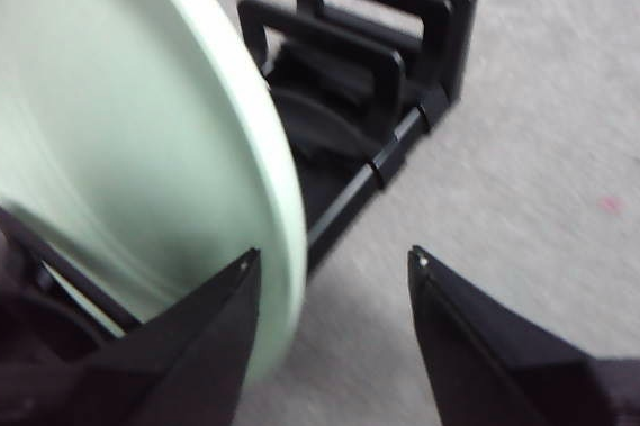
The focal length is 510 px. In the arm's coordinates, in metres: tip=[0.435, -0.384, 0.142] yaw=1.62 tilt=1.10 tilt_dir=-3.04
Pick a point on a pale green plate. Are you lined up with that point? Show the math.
Pale green plate: pixel (127, 133)
Going straight down, the gripper lands at: (360, 409)
Error right in the image ≈ -0.072 m
Error up in the image ≈ 0.057 m
Image right, in the arm's axes = (cos(yaw), sin(yaw)) = (cos(1.62), sin(1.62)) = (-0.049, 0.999)
Image up, in the arm's axes = (-sin(yaw), cos(yaw)) = (-0.999, -0.049)
Move = error right * image right + error up * image up = -0.072 * (-0.049, 0.999) + 0.057 * (-0.999, -0.049) = (-0.053, -0.075) m
Goal = tip + move = (0.435, -0.384) + (-0.053, -0.075) = (0.382, -0.459) m
Distance to move = sqrt((-0.053)^2 + (-0.075)^2) = 0.092 m
Lined up (within 0.02 m)? 0.092 >= 0.02, so no
